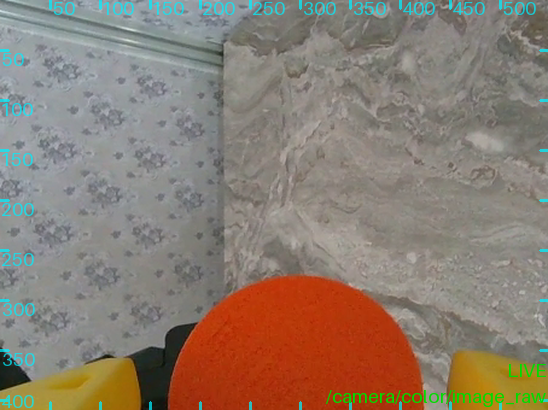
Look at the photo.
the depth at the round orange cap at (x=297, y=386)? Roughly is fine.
Around 0.09 meters.
